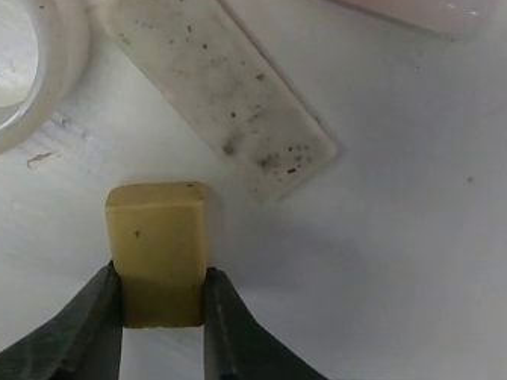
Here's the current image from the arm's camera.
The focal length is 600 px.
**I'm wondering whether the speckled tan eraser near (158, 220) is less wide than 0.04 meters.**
Yes

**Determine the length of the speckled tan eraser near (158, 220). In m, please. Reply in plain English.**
It's about 0.033 meters long.

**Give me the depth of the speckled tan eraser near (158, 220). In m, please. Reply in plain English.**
Close to 0.129 meters.

